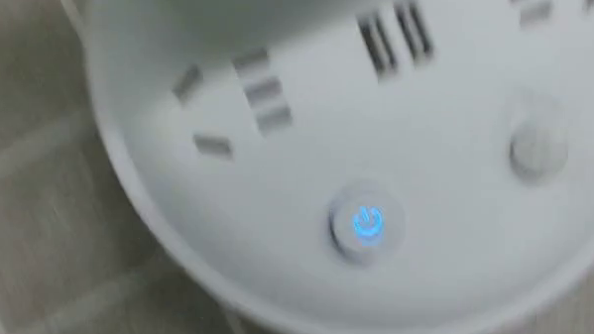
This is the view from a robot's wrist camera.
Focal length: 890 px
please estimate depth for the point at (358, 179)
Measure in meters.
About 0.202 meters.
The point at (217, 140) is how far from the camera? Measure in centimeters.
About 20.2 centimeters.
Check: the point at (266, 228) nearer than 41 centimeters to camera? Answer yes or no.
Yes.
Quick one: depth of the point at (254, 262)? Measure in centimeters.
About 20.3 centimeters.
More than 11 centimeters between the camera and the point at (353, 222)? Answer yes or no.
Yes.
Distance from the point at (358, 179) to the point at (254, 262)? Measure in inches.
About 1.2 inches.
